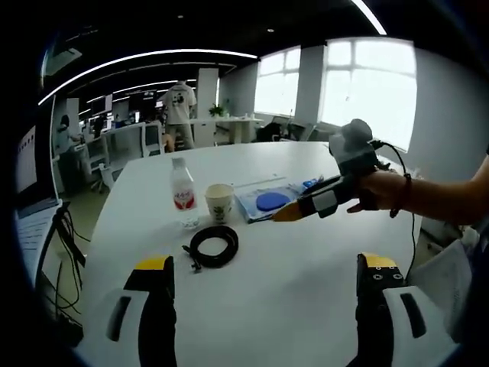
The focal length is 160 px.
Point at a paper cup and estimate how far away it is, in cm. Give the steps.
Location: (218, 191)
Edge pixels: (217, 222), (219, 183)
Size in pixels = √((219 - 217)² + (222 - 183)²) = 39 px
True size ≈ 9.7 cm
Distance from the camera = focal length · true size / size in pixels = 160 · 9.7 / 39 = 39.8 cm
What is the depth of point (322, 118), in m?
2.66
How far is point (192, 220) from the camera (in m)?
0.35
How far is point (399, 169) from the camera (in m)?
1.05
